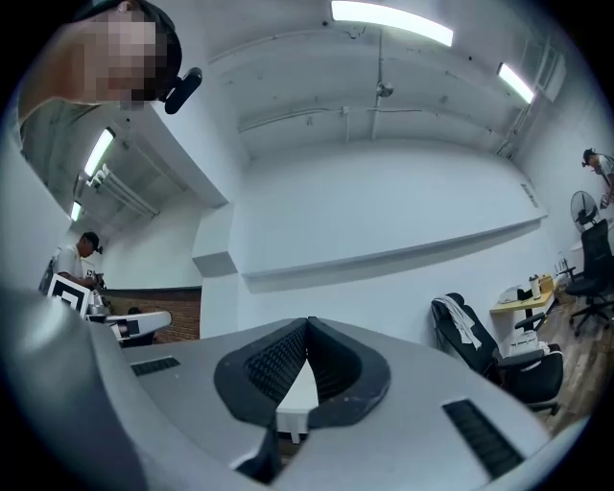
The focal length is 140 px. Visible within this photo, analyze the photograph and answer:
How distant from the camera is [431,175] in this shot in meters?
1.220

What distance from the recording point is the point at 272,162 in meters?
1.647

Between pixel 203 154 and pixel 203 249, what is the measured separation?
0.778 metres

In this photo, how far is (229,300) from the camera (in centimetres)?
99.9

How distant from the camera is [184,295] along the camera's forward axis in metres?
1.301

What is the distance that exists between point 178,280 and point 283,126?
211.9cm

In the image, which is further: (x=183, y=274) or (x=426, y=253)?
(x=183, y=274)

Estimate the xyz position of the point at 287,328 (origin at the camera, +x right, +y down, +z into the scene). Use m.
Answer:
(-0.014, 0.057, 0.092)

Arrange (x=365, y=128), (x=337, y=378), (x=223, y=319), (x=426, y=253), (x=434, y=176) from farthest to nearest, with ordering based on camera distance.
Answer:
(x=365, y=128), (x=434, y=176), (x=426, y=253), (x=223, y=319), (x=337, y=378)

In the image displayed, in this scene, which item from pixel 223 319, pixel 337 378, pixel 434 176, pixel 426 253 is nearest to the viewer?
pixel 337 378

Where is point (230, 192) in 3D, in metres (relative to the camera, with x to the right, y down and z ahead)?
(-0.749, -0.520, 1.273)

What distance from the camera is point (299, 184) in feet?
4.582

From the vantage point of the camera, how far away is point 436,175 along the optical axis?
1211mm

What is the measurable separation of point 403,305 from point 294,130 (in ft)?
7.095

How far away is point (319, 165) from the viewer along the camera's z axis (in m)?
1.479

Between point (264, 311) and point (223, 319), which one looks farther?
point (264, 311)

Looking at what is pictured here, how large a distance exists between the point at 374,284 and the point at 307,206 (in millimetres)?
863

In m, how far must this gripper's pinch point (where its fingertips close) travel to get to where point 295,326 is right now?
0.012

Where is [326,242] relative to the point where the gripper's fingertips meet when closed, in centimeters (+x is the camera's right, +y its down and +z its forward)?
(15.3, -7.8, 99.0)

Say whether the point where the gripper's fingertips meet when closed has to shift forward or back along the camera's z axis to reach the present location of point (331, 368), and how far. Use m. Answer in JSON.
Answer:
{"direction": "back", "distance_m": 0.033}

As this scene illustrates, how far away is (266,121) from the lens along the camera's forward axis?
1.366m

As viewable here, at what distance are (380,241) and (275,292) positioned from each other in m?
0.928

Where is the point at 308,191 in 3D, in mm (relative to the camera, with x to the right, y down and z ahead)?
(9, -520, 1340)

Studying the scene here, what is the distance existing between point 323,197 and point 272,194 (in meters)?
0.519

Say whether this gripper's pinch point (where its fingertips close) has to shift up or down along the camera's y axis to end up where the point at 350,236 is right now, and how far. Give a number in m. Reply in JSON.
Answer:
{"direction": "up", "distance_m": 0.123}

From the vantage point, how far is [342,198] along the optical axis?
1238mm
